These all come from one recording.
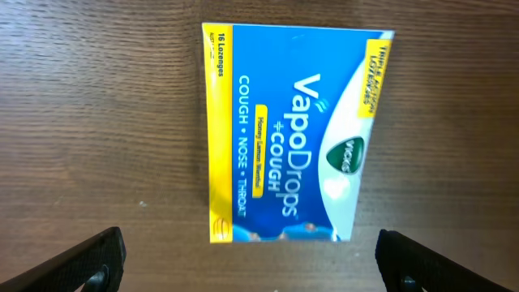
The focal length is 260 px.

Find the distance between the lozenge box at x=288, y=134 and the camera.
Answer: 12.3 cm
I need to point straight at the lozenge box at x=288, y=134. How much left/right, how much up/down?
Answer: right by 1.4 cm; up by 2.5 cm
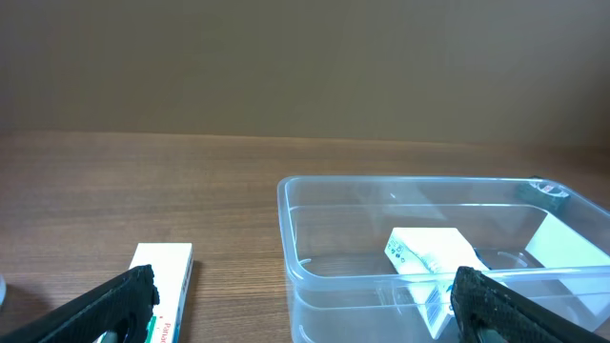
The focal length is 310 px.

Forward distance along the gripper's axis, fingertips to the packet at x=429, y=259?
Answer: 14.6 cm
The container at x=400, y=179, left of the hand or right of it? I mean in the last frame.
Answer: right
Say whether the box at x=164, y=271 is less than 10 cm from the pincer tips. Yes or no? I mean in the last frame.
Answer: no
